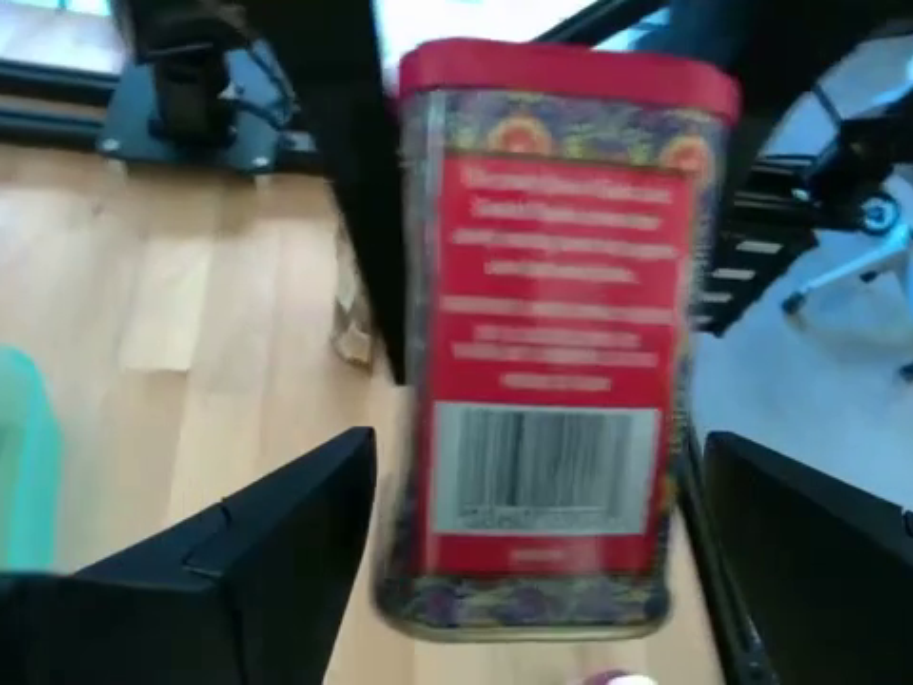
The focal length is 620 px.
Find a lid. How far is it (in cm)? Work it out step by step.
Position in the image: (457, 63)
Edge pixels: (402, 64), (737, 91)
Apparent span = sqrt((737 - 402)**2 + (91 - 64)**2) = 336 px
Real span ~ 4.5 cm
Depth = focal length * real span / apparent span = 620 * 4.5 / 336 = 8.3 cm
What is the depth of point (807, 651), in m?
0.077
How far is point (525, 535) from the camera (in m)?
0.085
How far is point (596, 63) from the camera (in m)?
0.077
